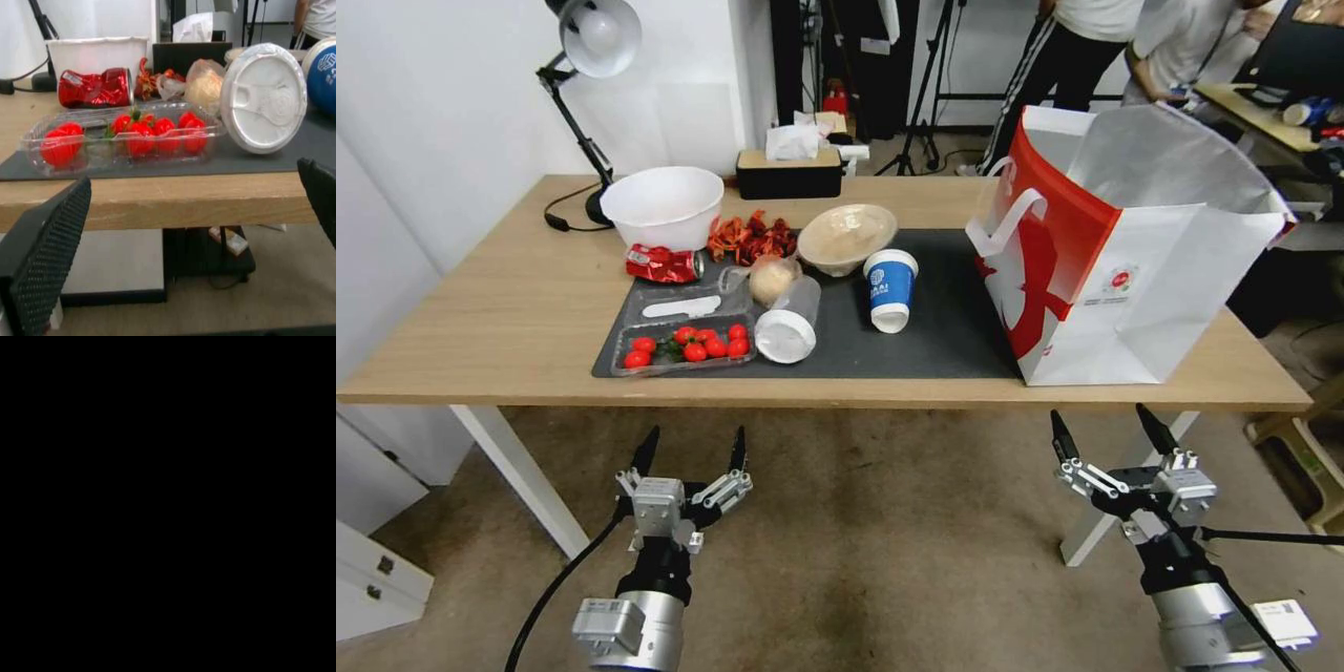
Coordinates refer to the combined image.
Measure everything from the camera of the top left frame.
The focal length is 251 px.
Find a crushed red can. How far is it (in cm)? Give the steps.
Location: (95, 87)
Edges: (58, 90), (129, 87)
Apparent span = √((129 − 58)² + (90 − 87)²) = 71 px
True span ≈ 12.4 cm
Depth = focal length × true span ÷ apparent span = 251 × 12.4 ÷ 71 = 43.8 cm
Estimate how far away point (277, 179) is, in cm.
22.5
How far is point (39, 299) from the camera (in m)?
0.07
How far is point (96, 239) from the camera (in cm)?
96.5
